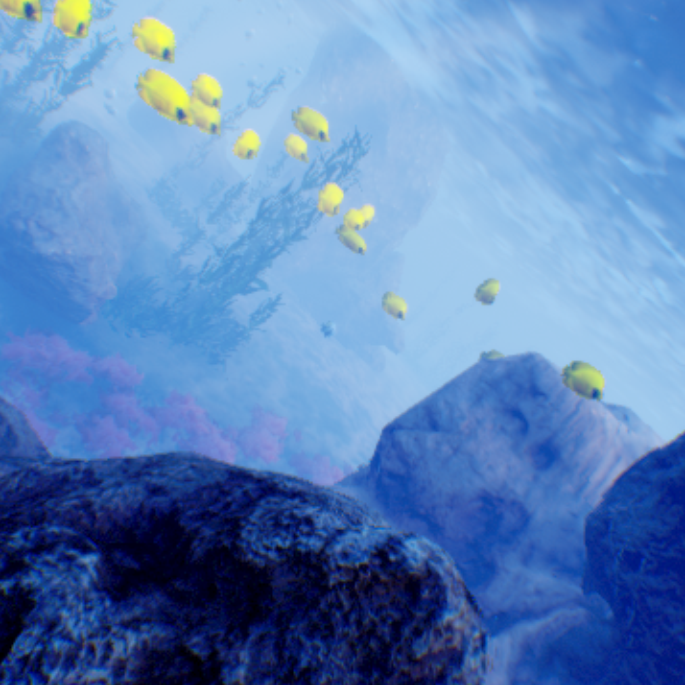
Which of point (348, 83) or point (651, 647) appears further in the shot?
point (348, 83)

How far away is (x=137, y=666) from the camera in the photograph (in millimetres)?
2073

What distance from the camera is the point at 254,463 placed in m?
17.8

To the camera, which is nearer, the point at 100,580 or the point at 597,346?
the point at 100,580

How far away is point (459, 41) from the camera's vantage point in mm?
21213

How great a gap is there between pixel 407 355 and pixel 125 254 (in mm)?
34176

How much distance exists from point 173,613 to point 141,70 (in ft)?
229

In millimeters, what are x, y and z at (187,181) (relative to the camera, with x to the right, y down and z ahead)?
(-8142, -8577, 31760)

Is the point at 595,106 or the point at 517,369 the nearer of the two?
the point at 517,369

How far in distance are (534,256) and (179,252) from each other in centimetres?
2944

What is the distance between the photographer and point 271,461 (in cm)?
1842

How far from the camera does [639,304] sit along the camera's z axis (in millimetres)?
30875

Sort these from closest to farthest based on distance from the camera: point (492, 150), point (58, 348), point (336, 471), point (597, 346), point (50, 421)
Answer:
1. point (50, 421)
2. point (58, 348)
3. point (336, 471)
4. point (492, 150)
5. point (597, 346)

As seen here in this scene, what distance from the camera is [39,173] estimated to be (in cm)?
1653

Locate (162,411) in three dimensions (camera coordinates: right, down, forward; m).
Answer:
(-4.57, 1.68, 15.89)

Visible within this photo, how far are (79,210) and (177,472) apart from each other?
14.3 m

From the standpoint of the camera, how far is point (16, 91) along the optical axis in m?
18.8

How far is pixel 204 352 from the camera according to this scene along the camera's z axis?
20.2 metres

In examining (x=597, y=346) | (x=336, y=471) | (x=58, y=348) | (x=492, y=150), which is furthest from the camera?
(x=597, y=346)

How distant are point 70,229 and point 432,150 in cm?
2499

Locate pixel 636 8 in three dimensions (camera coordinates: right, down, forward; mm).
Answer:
(5944, -6786, 11799)

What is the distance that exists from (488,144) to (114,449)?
2333cm

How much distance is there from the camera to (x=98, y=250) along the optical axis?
16.3 meters
